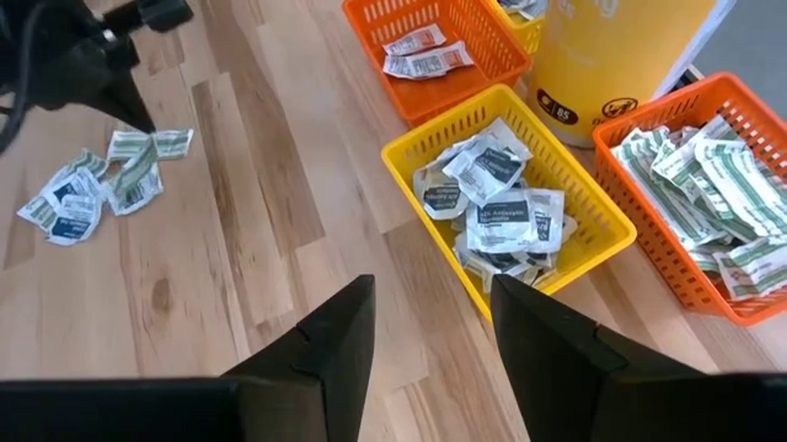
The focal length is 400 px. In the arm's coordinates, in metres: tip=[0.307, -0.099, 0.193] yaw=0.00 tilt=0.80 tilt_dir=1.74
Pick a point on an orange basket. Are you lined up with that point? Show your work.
Orange basket: pixel (696, 184)
Going straight down, the gripper lands at: (461, 358)
Gap right in the picture ≈ 0.160 m
Gap up in the picture ≈ 0.098 m
Picture right, in the arm's axes = (cos(yaw), sin(yaw)) = (cos(0.00), sin(0.00)) = (1.000, 0.000)
Picture up, in the arm's axes = (-sin(yaw), cos(yaw)) = (0.000, 1.000)
Move = gap right · picture right + gap up · picture up = 0.160 · (1.000, 0.000) + 0.098 · (0.000, 1.000) = (0.160, 0.098) m
Target = tip + move = (0.307, -0.099) + (0.160, 0.098) = (0.467, -0.001) m
Distance to move = √(0.160² + 0.098²) = 0.188 m
Lined up (within 0.02 m)? 0.188 ≥ 0.02, so no
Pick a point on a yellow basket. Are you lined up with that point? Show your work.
Yellow basket: pixel (509, 195)
Going straight down, the gripper lands at: (461, 358)
Gap right in the picture ≈ 0.044 m
Gap up in the picture ≈ 0.111 m
Picture right, in the arm's axes = (cos(yaw), sin(yaw)) = (cos(0.00), sin(0.00)) = (1.000, 0.000)
Picture up, in the arm's axes = (-sin(yaw), cos(yaw)) = (0.000, 1.000)
Move = gap right · picture right + gap up · picture up = 0.044 · (1.000, 0.000) + 0.111 · (0.000, 1.000) = (0.044, 0.111) m
Target = tip + move = (0.307, -0.099) + (0.044, 0.111) = (0.351, 0.012) m
Distance to move = √(0.044² + 0.111²) = 0.119 m
Lined up (within 0.02 m)? 0.119 ≥ 0.02, so no
